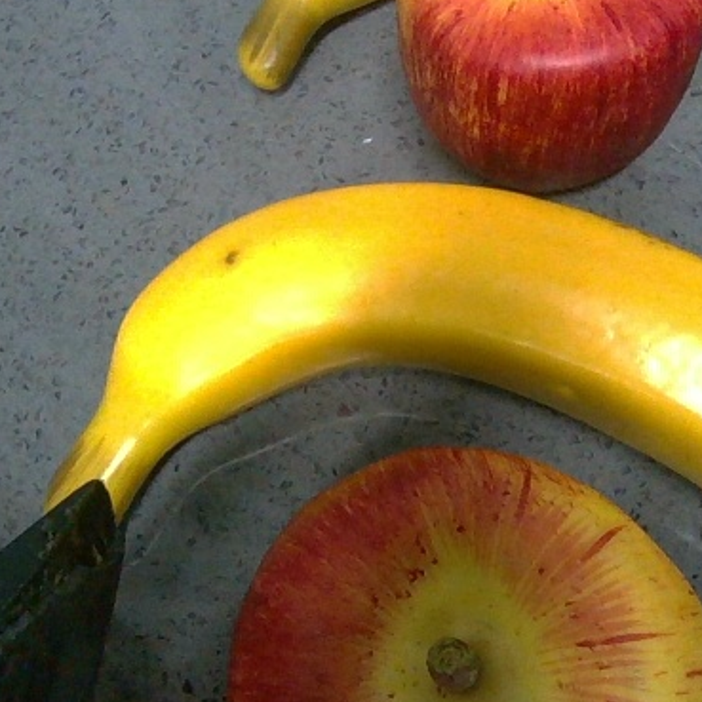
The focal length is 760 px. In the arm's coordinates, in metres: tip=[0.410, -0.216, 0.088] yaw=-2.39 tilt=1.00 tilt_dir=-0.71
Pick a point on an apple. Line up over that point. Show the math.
Apple: pixel (459, 615)
Going straight down, the gripper lands at: (419, 509)
Error right in the picture ~ 0.005 m
Error up in the picture ~ -0.014 m
Picture right, in the arm's axes = (cos(yaw), sin(yaw)) = (cos(-2.39), sin(-2.39)) = (-0.731, -0.683)
Picture up, in the arm's axes = (-sin(yaw), cos(yaw)) = (0.683, -0.731)
Move = error right * picture right + error up * picture up = 0.005 * (-0.731, -0.683) + (-0.014) * (0.683, -0.731) = (-0.013, 0.007) m
Target = tip + move = (0.410, -0.216) + (-0.013, 0.007) = (0.397, -0.209) m
Distance to move = sqrt((-0.013)**2 + 0.007**2) = 0.015 m
Lined up to begin with (within 0.02 m)? 0.015 < 0.02, so yes
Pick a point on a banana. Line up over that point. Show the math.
Banana: pixel (535, 297)
Going straight down, the gripper lands at: (419, 509)
Error right in the picture ~ 0.022 m
Error up in the picture ~ 0.045 m
Picture right, in the arm's axes = (cos(yaw), sin(yaw)) = (cos(-2.39), sin(-2.39)) = (-0.731, -0.683)
Picture up, in the arm's axes = (-sin(yaw), cos(yaw)) = (0.683, -0.731)
Move = error right * picture right + error up * picture up = 0.022 * (-0.731, -0.683) + 0.045 * (0.683, -0.731) = (0.015, -0.048) m
Target = tip + move = (0.410, -0.216) + (0.015, -0.048) = (0.425, -0.264) m
Distance to move = sqrt(0.015**2 + (-0.048)**2) = 0.050 m
Lined up to begin with (within 0.02 m)? 0.050 >= 0.02, so no
